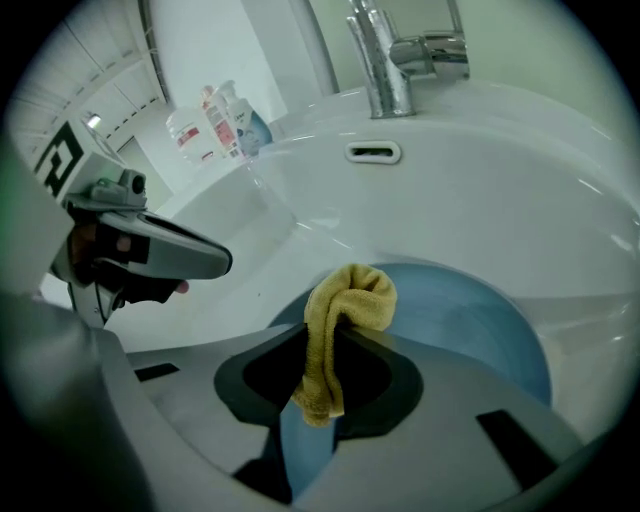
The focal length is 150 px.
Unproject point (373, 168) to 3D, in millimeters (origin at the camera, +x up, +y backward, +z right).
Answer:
(74, -115, 44)

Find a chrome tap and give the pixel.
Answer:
[385, 61]

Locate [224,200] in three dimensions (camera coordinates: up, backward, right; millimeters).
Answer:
(112, -272, -201)

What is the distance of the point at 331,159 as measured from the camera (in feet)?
0.466

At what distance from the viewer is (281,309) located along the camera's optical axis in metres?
0.182

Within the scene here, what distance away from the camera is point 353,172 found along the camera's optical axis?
132mm

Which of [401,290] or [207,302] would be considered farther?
[207,302]

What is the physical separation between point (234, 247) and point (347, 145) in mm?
266

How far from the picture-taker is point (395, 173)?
104mm

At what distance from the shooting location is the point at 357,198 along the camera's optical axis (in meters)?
0.146

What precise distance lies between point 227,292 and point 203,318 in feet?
0.201

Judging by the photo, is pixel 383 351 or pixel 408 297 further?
pixel 408 297

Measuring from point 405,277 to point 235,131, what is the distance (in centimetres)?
39.1

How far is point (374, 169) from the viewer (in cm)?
11.5

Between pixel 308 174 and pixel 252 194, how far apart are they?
17.9cm

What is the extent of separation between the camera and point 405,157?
91 mm

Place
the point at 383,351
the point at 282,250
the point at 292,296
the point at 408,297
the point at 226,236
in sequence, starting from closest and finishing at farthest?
1. the point at 383,351
2. the point at 408,297
3. the point at 292,296
4. the point at 282,250
5. the point at 226,236

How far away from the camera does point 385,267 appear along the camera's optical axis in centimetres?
13.3

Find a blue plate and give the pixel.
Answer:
(470, 315)

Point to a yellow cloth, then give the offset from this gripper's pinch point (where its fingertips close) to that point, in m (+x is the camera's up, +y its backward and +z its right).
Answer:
(322, 335), offset (-0.001, 0.012, 0.008)
